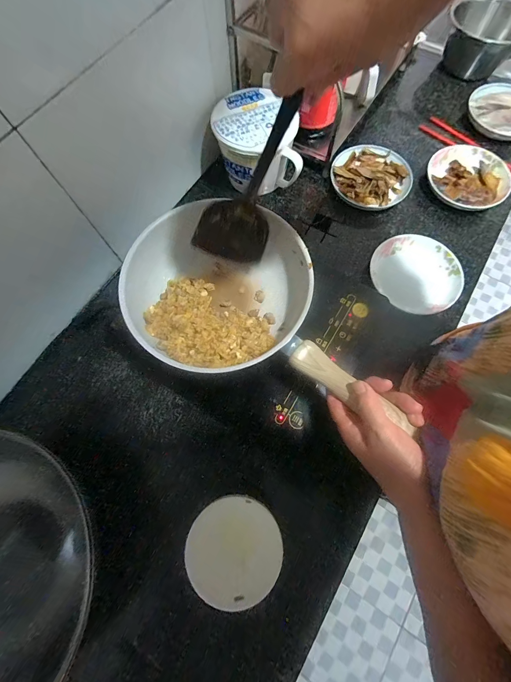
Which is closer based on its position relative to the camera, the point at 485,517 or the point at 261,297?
the point at 485,517

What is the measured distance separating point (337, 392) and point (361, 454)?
6.7cm

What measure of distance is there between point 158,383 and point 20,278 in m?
0.296

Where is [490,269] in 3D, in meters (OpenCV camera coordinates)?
(1.195, -0.364, 1.465)

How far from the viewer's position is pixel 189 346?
1.271ft

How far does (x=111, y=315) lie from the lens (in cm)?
50.9

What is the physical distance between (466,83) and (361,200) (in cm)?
45.4

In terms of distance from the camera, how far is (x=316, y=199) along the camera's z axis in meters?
0.586

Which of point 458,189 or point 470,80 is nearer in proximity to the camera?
point 458,189

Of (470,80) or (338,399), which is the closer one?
(338,399)

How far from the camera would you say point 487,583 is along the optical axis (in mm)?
187

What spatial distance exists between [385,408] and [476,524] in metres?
0.115

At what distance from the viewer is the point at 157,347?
38.2 centimetres

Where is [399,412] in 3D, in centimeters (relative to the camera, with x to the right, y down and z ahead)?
(14.8, 7.3, 29.5)

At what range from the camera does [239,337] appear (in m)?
0.394

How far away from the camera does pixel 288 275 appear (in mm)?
432

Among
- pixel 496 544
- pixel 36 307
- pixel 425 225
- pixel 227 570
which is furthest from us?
pixel 425 225

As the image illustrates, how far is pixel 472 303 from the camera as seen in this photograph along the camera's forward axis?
4.638 ft

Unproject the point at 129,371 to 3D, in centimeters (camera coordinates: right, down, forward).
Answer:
(-21.2, 5.1, 48.5)

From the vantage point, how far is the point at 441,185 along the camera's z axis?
1.866 feet

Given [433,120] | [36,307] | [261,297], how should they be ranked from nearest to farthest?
[261,297] < [36,307] < [433,120]

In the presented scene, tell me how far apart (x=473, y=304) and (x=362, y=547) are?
48.05 inches

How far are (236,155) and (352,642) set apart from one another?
4.962ft
